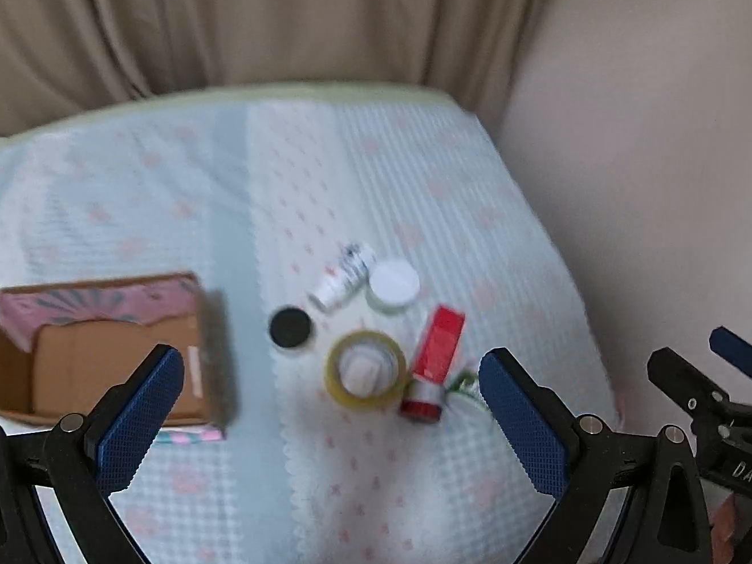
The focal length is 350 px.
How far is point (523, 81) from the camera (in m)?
0.671
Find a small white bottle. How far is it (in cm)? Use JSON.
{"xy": [341, 276], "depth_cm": 46.1}
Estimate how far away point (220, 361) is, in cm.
41.8
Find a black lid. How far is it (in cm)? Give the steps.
Pixel: (289, 326)
Edges: (268, 327), (313, 327)
Apparent size = 313 − 268 = 45 px
Actual size ≈ 5.5 cm
Distance = focal length × actual size ÷ apparent size = 350 × 5.5 ÷ 45 = 42.8 cm
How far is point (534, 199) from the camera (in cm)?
73.1
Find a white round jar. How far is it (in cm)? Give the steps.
Pixel: (394, 283)
Edges: (393, 258), (393, 313)
Apparent size = 313 − 258 = 55 px
Actual size ≈ 7.7 cm
Distance = focal length × actual size ÷ apparent size = 350 × 7.7 ÷ 55 = 49.0 cm
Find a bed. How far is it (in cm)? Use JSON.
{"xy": [333, 499], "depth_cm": 32.9}
